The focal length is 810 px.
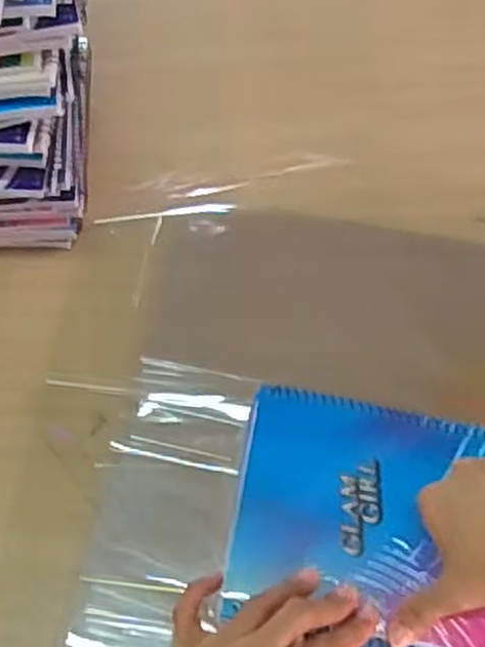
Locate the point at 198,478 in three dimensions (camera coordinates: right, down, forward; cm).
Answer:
(-3.3, 11.4, 59.5)

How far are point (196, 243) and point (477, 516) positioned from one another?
0.341m

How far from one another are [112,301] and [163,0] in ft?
1.234

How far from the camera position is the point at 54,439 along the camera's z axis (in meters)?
0.594

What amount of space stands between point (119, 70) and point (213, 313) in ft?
0.912

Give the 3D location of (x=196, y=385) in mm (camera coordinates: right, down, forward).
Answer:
(-35, 46, 603)

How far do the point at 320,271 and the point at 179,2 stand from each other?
0.349 metres

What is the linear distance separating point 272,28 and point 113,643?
61.3 cm

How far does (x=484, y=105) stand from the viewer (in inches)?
31.77

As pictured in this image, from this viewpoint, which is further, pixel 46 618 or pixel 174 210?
pixel 174 210

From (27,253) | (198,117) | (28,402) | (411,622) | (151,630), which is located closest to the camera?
(411,622)

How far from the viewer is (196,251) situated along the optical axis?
2.289 feet

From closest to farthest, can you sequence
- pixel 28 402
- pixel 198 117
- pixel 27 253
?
pixel 28 402 → pixel 27 253 → pixel 198 117

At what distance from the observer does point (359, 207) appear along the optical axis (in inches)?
29.16

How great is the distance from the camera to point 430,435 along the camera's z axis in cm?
56.3

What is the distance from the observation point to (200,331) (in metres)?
0.680

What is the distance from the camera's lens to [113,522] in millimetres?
574

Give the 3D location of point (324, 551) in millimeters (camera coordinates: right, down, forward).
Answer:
(51, 144, 522)

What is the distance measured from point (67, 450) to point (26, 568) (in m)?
0.088

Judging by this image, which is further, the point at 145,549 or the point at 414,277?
the point at 414,277

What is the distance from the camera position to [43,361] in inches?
24.41

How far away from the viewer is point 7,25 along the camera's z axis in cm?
45.7

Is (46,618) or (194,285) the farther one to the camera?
(194,285)
